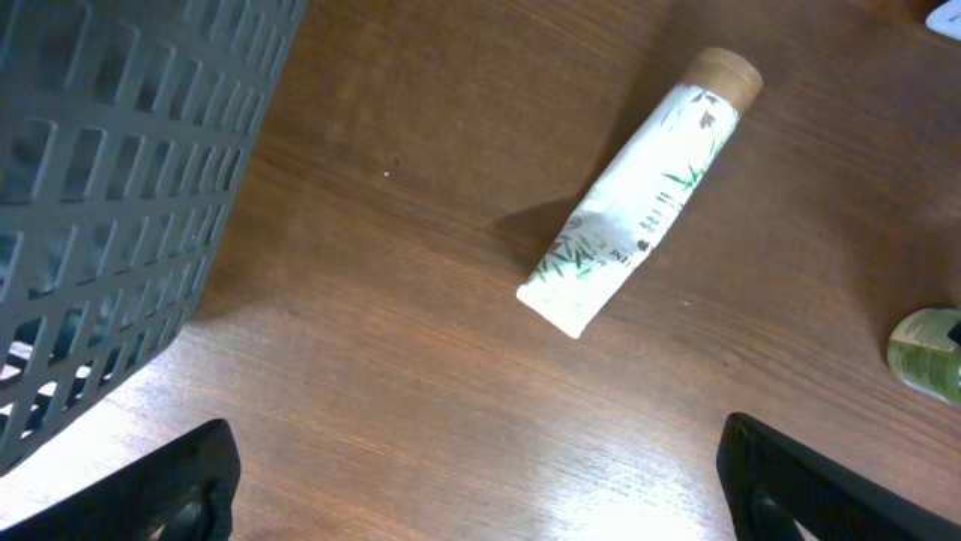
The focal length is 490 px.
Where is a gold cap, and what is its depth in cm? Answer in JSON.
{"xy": [723, 72], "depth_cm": 30.4}
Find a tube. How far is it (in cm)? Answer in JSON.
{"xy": [622, 218], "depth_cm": 33.5}
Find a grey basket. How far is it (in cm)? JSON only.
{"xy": [138, 77], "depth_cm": 17.8}
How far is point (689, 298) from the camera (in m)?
0.374
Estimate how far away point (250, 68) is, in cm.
27.8
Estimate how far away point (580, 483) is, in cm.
39.4
